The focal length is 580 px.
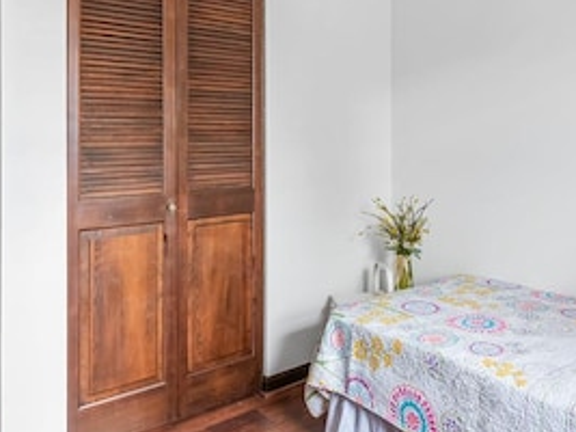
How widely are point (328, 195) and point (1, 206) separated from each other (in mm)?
1575

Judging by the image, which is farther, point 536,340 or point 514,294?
point 514,294

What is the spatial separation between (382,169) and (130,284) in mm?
1553

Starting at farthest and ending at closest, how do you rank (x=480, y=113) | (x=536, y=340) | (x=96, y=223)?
1. (x=480, y=113)
2. (x=96, y=223)
3. (x=536, y=340)

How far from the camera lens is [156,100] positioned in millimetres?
2489

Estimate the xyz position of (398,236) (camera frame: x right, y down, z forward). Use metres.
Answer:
(0.58, 0.09, 3.04)

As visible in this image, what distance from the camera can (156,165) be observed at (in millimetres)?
2533

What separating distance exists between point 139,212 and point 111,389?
71cm

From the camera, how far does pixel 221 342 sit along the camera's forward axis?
2.84 meters

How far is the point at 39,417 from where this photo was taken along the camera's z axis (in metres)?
2.32

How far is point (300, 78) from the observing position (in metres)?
2.93

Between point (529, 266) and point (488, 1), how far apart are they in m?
1.31

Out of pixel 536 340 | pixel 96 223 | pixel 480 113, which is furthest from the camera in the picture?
pixel 480 113

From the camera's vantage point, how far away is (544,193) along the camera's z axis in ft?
8.68

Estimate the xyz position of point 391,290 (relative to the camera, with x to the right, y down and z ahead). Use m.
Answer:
(0.53, 0.36, 3.00)

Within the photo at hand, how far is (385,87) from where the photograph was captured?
3.29 metres

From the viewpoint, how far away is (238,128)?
2.76m

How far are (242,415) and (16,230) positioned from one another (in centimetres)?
129

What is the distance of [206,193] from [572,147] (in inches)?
65.4

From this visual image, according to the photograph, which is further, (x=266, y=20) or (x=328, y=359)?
(x=266, y=20)

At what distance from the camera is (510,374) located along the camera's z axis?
1.79m

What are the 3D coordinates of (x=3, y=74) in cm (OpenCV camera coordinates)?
(-101, -51, 209)

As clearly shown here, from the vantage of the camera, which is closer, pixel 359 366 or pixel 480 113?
pixel 359 366
